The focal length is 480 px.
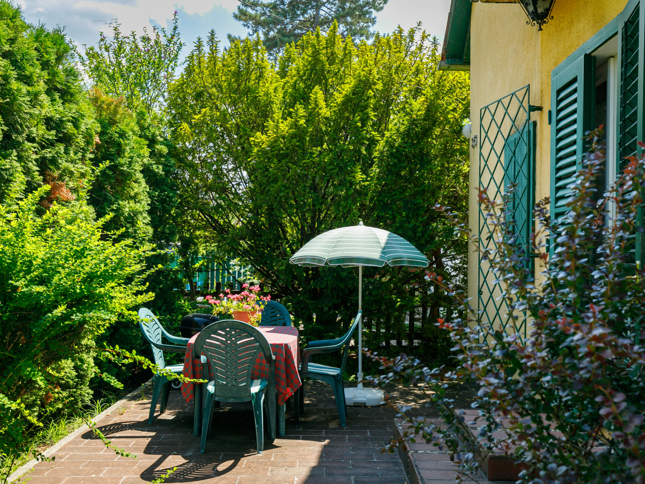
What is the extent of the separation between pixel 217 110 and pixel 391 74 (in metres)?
2.83

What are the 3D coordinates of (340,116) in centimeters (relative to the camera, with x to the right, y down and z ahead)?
(26, -185, 710)

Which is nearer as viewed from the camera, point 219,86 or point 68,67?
point 68,67

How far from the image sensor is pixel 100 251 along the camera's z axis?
3.48 m

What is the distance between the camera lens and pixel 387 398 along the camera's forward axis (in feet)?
6.42

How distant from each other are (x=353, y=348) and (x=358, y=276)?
1.81 metres

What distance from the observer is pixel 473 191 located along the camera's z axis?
21.8 ft

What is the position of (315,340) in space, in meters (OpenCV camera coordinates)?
(-0.11, 1.48, 7.23)

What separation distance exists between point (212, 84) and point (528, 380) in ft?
24.3

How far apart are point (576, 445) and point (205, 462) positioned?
309cm

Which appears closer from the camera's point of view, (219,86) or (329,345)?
(329,345)

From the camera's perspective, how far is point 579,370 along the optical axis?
1429mm

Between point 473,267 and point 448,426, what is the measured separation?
4.69 m

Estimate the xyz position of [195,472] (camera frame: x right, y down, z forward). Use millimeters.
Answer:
(-964, 1748, 3639)

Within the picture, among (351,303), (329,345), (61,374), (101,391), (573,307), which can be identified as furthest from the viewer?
(351,303)

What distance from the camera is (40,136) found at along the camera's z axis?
487 cm

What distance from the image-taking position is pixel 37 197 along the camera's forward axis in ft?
11.3

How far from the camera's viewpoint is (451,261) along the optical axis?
310 inches

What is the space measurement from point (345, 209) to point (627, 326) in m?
5.20

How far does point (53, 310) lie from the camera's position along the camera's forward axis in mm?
3018

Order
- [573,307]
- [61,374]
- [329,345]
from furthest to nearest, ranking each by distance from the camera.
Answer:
1. [329,345]
2. [61,374]
3. [573,307]

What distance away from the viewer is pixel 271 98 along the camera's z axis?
24.6 ft

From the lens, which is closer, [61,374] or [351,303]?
[61,374]
